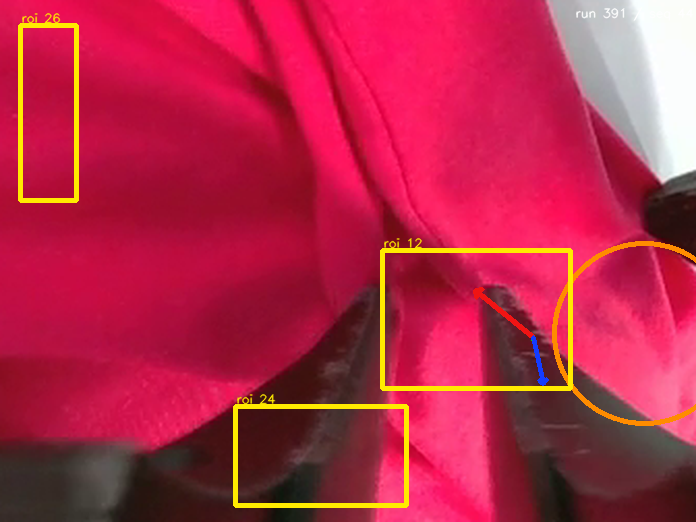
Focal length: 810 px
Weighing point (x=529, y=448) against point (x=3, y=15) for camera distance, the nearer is point (x=529, y=448).
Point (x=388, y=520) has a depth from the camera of 17 cm.
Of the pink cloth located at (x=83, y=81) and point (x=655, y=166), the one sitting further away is point (x=655, y=166).
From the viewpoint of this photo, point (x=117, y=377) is 14 cm away.
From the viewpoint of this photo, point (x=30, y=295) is 13 cm away.
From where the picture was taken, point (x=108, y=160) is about 13 cm away.
